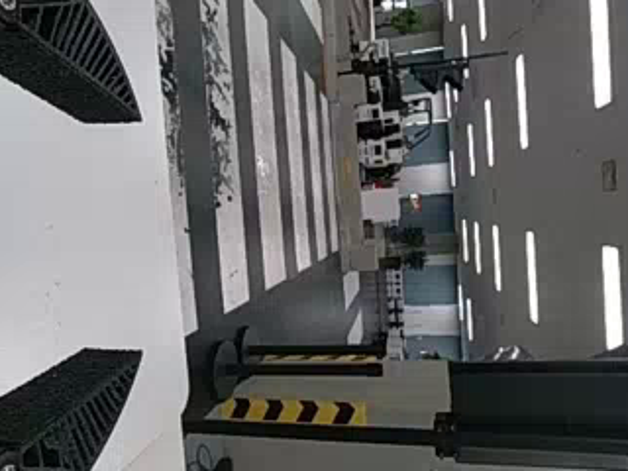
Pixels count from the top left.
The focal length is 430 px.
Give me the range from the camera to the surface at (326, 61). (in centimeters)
Roughly 629 centimeters.
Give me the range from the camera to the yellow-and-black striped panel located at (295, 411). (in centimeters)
Roughly 224 centimeters.
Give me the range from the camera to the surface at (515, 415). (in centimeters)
Roughly 136 centimeters.
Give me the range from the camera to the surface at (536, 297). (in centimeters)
Roughly 584 centimeters.
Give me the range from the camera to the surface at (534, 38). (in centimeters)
Roughly 525 centimeters.
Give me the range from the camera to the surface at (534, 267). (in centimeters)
Roughly 587 centimeters.
